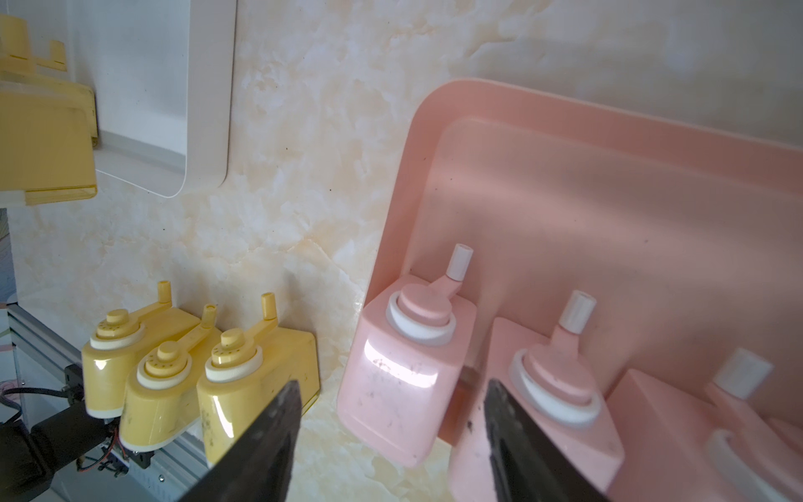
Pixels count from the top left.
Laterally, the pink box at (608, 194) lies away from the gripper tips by 11.7cm right.
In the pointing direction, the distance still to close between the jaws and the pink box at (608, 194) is 8.6cm.
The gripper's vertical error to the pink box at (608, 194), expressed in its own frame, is 4.0cm up.
